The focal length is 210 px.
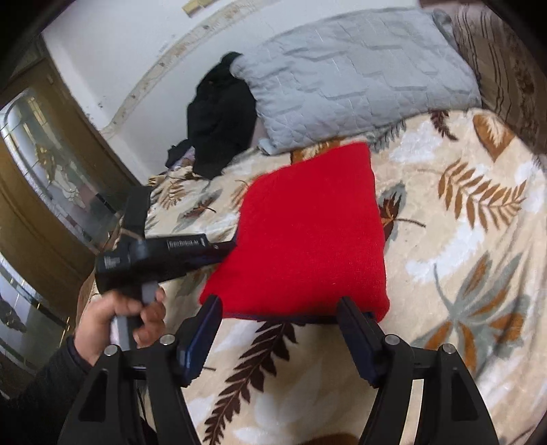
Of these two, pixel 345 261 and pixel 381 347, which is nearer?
pixel 381 347

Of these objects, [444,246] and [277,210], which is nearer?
[444,246]

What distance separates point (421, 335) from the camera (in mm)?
134

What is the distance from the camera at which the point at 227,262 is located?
0.25 metres

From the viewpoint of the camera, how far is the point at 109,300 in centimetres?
14.6

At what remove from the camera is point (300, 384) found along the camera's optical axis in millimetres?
156

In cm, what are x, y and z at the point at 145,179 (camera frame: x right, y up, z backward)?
(-93.9, 43.1, -123.3)

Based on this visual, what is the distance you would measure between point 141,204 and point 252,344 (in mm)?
190

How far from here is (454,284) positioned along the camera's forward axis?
0.14 metres

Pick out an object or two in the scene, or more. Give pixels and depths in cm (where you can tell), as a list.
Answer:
- grey quilted pillow [358, 75]: 31.0 cm
- small red knitted garment [307, 236]: 21.6 cm
- wooden glass door [41, 191]
- cream leaf-patterned blanket [461, 239]

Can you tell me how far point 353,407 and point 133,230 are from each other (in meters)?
0.25

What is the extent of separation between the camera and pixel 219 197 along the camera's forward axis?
0.47 m

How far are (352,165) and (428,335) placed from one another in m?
0.23

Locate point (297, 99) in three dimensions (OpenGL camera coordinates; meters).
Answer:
(0.042, 0.297, -0.371)

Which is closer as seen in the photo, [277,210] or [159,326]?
[159,326]

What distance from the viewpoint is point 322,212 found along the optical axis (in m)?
0.23

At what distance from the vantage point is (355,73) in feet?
1.02

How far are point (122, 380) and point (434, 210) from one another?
31.2cm
